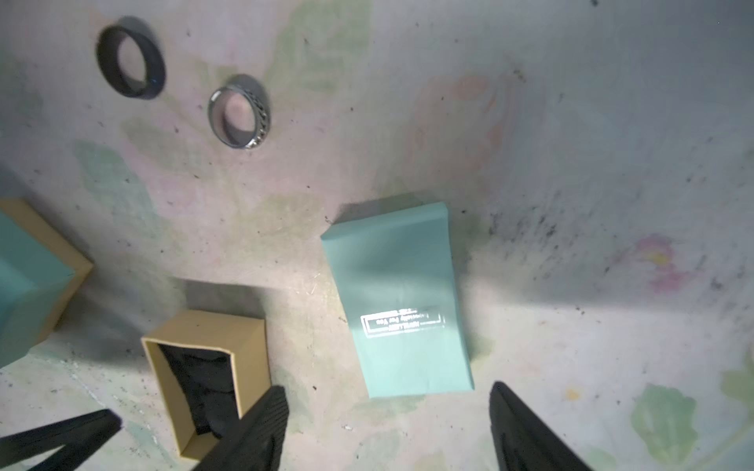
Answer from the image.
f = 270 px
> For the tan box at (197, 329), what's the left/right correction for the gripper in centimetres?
It's 9.4 cm left.
